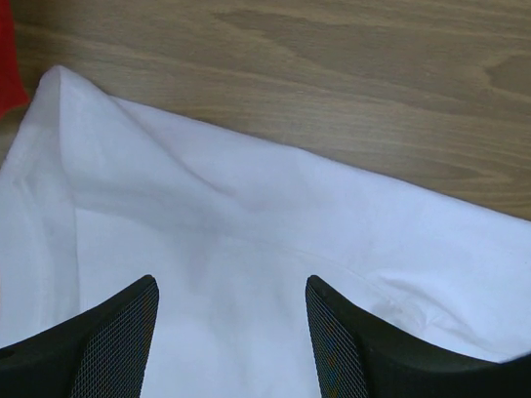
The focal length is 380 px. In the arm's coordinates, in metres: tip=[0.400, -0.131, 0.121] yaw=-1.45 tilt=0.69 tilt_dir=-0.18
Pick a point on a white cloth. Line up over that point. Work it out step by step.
White cloth: at (113, 190)
Going straight down, the gripper lands at: (198, 231)
Error right in the picture ≈ -0.050 m
Error up in the picture ≈ 0.028 m
Picture right, in the arm's axes = (cos(yaw), sin(yaw)) = (cos(-1.45), sin(-1.45)) = (0.121, -0.993)
Picture up, in the arm's axes = (-sin(yaw), cos(yaw)) = (0.993, 0.121)
Move = error right · picture right + error up · picture up = -0.050 · (0.121, -0.993) + 0.028 · (0.993, 0.121) = (0.022, 0.053) m
New position = tip + move = (0.400, -0.131) + (0.022, 0.053) = (0.422, -0.078) m
Distance to move = √(0.022² + 0.053²) = 0.057 m
Lined up already (within 0.02 m)? 0.057 ≥ 0.02, so no
